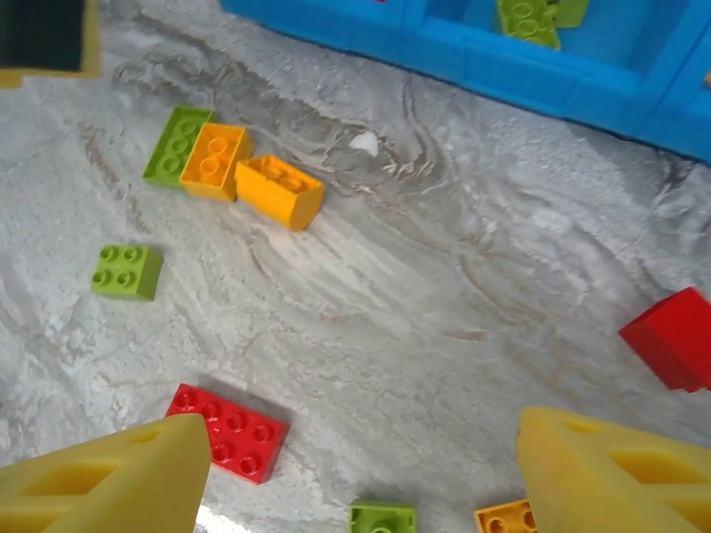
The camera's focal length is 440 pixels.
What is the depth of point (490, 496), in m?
0.22
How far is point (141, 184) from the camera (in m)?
0.31
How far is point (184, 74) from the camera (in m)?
0.34
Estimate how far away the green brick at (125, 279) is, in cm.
27.7
